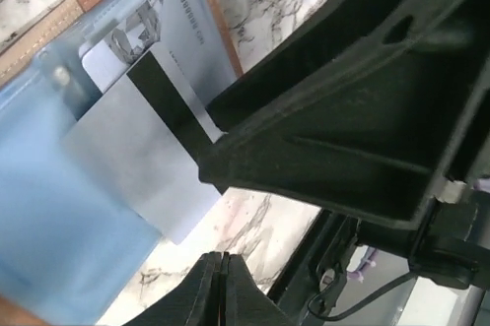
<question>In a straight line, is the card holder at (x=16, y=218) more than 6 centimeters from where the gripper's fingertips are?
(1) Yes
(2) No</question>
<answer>(1)</answer>
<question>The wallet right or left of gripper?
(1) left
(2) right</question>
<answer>(1)</answer>
